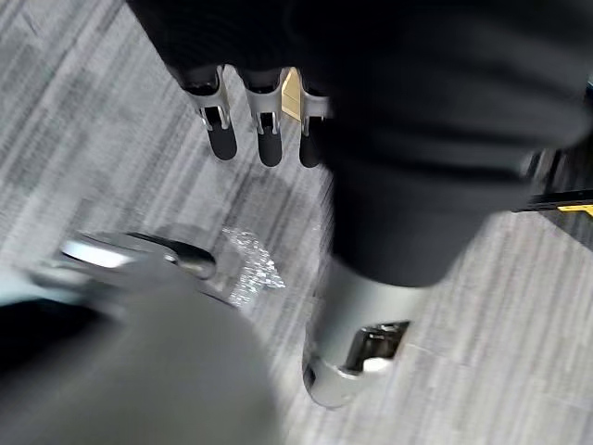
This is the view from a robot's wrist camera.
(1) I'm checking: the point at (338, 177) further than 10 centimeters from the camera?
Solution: no
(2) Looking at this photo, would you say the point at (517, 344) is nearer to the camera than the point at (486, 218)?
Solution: no
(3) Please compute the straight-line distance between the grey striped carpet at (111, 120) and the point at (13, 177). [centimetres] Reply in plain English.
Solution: About 21.3 centimeters apart.
